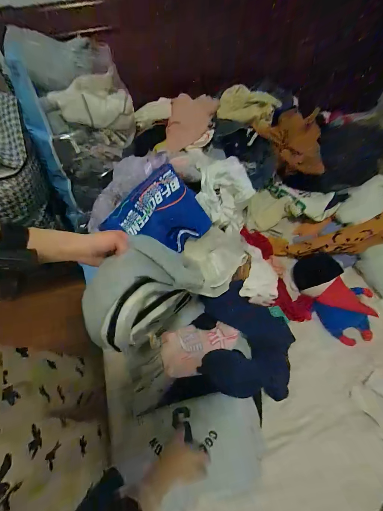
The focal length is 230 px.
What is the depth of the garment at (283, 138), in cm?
92.3
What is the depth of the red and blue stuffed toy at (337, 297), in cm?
79.3
